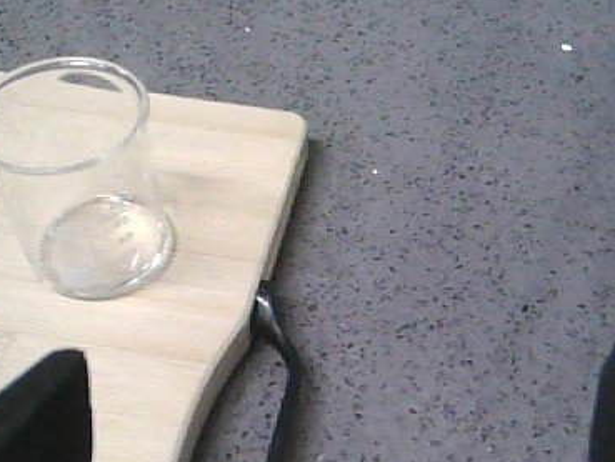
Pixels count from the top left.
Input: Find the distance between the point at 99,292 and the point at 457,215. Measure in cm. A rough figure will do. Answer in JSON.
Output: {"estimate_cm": 13}
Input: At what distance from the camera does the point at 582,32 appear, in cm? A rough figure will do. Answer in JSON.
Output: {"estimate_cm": 39}
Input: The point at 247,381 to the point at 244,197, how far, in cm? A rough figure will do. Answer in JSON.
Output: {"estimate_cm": 7}
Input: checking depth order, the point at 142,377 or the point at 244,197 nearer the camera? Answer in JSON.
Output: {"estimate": "point at 142,377"}
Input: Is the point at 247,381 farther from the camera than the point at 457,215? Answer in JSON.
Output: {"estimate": false}
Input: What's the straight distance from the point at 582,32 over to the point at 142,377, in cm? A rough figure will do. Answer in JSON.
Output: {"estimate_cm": 27}
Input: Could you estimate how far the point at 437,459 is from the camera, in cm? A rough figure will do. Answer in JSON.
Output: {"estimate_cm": 24}
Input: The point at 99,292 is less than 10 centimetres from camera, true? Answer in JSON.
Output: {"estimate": false}
